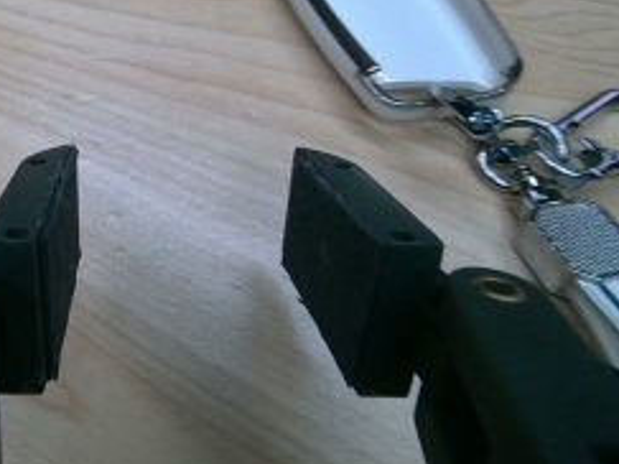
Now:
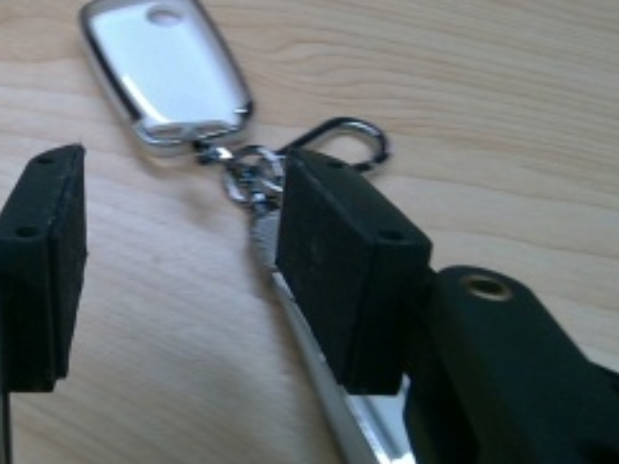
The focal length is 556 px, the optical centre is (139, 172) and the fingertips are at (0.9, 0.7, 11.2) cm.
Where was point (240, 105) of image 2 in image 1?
[506, 65]
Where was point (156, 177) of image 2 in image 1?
[381, 146]
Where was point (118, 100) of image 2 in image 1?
[338, 49]
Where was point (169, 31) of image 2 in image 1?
out of view
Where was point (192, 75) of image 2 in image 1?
[424, 24]
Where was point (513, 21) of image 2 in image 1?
out of view
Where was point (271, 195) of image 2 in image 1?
[550, 179]
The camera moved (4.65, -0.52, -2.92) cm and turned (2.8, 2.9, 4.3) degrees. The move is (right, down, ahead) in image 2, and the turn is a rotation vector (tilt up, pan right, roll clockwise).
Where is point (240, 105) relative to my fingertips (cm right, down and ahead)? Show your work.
In image 1: (506, 65)
Lens distortion: small
Corrected for the turn = (506, 65) rotated by (-2.8, -2.9, -4.3) degrees = (456, 71)
Disparity in x = 456 - 240 = 216 px
Pixels from centre = 456 - 139 = 317 px
Depth = (focal length * move right - pixels from centre * move ahead) / disparity = (556 * 4.65 - 317 * (-2.92)) / 216 = (2585.4 - (-925.64)) / 216 = 3511.04 / 216 = 16.3 cm
Right of the camera = (x - centre x) * depth / focal length = (240 - 139) * 16.3 / 556 = 3.0 cm
Down from the camera = (y - centre y) * depth / focal length = (105 - 172) * 16.3 / 556 = -2.0 cm
From the fingertips = (right, down, depth) - fingertips = (3.0, -2.0, 16.3) - (0.9, 0.7, 11.2) = (2.1, -2.7, 5.1) cm
Between the fingers? no
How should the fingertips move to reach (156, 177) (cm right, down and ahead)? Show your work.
In image 1: (381, 146)
Lens distortion: small
Corrected for the turn = (381, 146) rotated by (-2.8, -2.9, -4.3) degrees = (346, 157)
Disparity in x = 346 - 156 = 190 px
Pixels from centre = 346 - 139 = 207 px
Depth = (focal length * move right - pixels from centre * move ahead) / disparity = (556 * 4.65 - 207 * (-2.92)) / 190 = (2585.4 - (-604.44)) / 190 = 3189.84 / 190 = 16.8 cm
Right of the camera = (x - centre x) * depth / focal length = (156 - 139) * 16.8 / 556 = 0.5 cm
Down from the camera = (y - centre y) * depth / focal length = (177 - 172) * 16.8 / 556 = 0.2 cm
From the fingertips = (right, down, depth) - fingertips = (0.5, 0.2, 16.8) - (0.9, 0.7, 11.2) = (-0.4, -0.5, 5.6) cm
Between the fingers? no
